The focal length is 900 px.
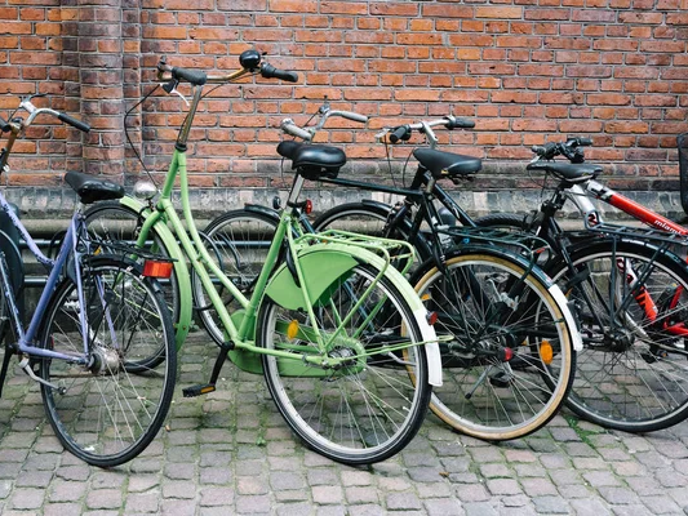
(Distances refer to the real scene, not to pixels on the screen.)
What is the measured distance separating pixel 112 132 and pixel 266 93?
0.99 m

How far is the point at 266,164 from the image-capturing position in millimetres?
5786

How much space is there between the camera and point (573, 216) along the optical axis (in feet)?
20.0

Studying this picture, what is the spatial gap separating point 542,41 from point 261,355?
2972mm

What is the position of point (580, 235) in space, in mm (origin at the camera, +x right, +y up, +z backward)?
(1151, 110, -4397)

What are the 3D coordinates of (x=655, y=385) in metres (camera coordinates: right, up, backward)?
(1.65, -0.68, -4.80)

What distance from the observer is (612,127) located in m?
5.98

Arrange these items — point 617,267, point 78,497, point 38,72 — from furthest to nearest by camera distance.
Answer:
point 38,72, point 617,267, point 78,497

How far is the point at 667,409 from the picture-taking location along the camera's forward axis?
4.55 meters

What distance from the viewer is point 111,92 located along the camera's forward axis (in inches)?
214

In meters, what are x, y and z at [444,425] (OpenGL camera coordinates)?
(0.49, -0.81, -4.36)

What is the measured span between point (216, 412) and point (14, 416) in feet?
3.18

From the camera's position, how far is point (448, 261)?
4.15 m

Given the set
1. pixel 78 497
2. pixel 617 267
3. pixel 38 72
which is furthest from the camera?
pixel 38 72

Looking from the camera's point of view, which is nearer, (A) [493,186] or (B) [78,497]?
(B) [78,497]

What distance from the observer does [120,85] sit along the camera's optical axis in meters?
5.47

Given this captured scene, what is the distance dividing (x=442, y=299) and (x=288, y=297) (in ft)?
2.55

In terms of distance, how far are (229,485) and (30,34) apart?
3206mm

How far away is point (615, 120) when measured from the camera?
597 centimetres

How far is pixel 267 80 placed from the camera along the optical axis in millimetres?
5696

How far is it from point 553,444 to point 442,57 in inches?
105

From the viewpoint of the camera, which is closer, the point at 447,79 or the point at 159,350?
the point at 159,350

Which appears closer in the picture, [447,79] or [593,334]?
[593,334]
